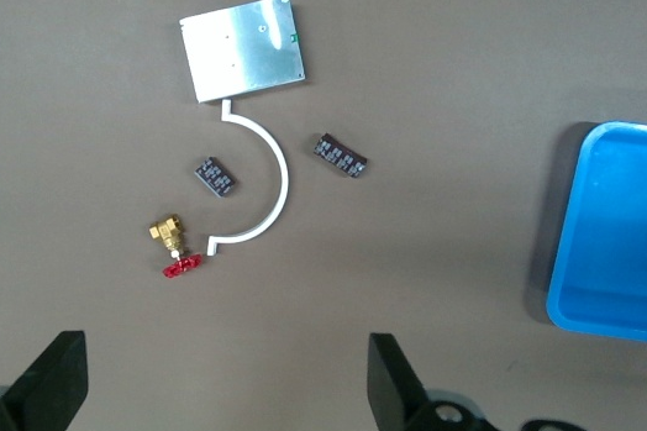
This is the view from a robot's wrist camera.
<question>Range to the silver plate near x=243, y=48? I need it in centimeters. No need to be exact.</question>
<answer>56 centimeters from the camera.</answer>
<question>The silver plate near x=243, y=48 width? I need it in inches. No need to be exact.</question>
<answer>Looks like 5 inches.</answer>
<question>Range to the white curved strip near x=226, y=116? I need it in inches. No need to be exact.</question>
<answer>The camera is 23 inches from the white curved strip near x=226, y=116.</answer>
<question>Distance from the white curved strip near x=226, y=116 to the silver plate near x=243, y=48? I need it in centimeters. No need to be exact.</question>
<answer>About 8 centimeters.</answer>
